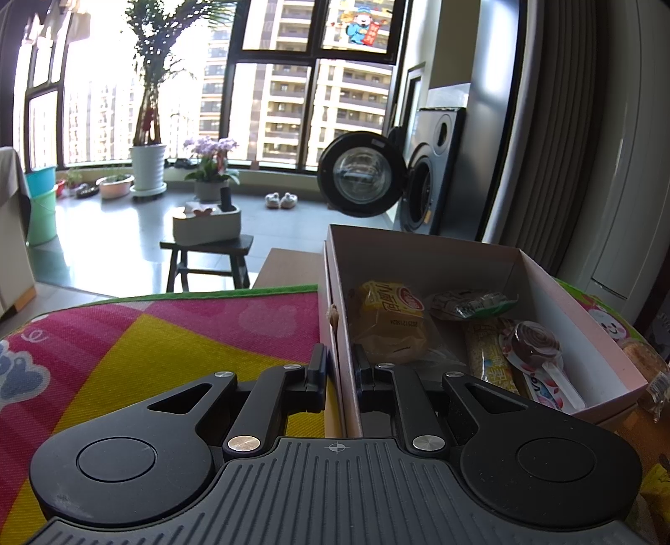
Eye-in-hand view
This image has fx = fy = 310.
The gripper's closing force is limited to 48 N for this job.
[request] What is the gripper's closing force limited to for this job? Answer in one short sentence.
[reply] The closing force is limited to 48 N.
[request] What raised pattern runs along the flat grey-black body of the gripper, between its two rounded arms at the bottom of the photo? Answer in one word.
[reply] Ridges
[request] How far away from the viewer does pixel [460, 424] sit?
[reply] 2.7 inches
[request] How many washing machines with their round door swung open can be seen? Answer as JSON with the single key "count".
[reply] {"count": 1}
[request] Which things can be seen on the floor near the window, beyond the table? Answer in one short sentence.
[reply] There are potted plants, a small dark stool, a pair of shoes and green and blue buckets.
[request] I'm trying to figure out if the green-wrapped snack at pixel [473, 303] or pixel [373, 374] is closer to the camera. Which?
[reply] pixel [373, 374]
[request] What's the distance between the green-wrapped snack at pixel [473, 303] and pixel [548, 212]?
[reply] 30.7 inches
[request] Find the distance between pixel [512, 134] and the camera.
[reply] 27.5 inches
